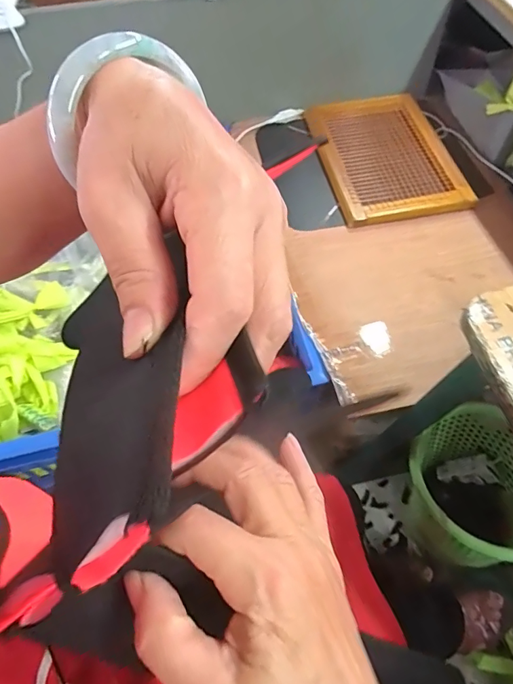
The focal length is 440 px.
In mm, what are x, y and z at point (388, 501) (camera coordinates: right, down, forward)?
(293, 350, 993)

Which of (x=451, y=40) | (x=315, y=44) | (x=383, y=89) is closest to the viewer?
(x=315, y=44)

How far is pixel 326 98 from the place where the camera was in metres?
0.947

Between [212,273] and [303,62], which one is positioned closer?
[212,273]

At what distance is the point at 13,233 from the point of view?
0.822 ft

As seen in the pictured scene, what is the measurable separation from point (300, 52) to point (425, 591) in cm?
104.2

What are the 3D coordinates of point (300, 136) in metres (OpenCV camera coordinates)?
(0.092, -0.424, 0.888)

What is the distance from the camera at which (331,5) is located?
76.8cm

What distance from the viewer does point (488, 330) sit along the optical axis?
39.2 cm

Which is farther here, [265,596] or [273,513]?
[273,513]

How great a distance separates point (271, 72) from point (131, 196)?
2.920 ft

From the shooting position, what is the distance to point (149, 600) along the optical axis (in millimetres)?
188

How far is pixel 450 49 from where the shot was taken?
1247mm

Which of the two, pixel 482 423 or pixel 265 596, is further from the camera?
pixel 482 423

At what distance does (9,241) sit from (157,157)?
15.5 centimetres

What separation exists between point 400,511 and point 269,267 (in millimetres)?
968

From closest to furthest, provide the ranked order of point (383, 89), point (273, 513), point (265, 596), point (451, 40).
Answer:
point (265, 596)
point (273, 513)
point (383, 89)
point (451, 40)

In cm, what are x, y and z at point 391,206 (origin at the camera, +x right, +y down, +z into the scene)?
(24.1, -24.3, 77.2)

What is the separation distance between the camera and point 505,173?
848 mm

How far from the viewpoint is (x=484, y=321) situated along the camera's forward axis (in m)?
0.395

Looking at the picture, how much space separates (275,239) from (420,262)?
64.5 centimetres

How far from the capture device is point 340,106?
0.897 meters

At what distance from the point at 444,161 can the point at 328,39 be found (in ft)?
1.071
